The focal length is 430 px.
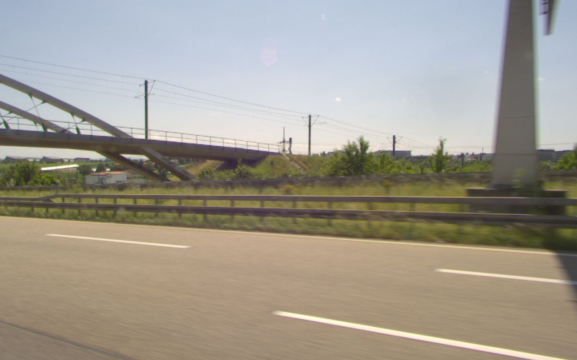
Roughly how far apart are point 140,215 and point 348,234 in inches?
377

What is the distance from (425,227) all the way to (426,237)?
0.75 metres

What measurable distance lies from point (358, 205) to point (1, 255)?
1185cm

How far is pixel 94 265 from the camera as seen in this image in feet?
26.6

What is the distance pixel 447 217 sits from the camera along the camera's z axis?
12544mm

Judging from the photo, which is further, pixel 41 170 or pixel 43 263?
pixel 41 170

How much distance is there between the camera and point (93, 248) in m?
10.4

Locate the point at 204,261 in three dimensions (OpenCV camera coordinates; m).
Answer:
(-1.74, 1.61, 8.77)

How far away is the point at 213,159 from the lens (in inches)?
2497

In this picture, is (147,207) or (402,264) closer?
(402,264)

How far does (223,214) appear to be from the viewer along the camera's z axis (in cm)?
1619

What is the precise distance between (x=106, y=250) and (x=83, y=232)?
14.8ft

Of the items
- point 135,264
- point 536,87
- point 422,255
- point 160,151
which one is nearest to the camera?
point 135,264

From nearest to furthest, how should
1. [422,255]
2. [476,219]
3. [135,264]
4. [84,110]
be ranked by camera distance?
[135,264]
[422,255]
[476,219]
[84,110]

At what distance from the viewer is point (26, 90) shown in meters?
37.9

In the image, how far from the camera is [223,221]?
16.2m

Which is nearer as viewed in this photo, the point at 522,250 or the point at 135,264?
the point at 135,264

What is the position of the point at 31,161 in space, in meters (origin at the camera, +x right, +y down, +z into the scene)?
(-36.11, -2.53, 57.92)

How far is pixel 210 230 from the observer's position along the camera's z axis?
15165 millimetres

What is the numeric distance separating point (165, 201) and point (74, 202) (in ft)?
21.2

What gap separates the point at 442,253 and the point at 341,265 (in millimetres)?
3085

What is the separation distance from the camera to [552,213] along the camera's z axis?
13057mm

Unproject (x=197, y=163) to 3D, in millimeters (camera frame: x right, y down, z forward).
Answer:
(-15014, -2540, 69800)
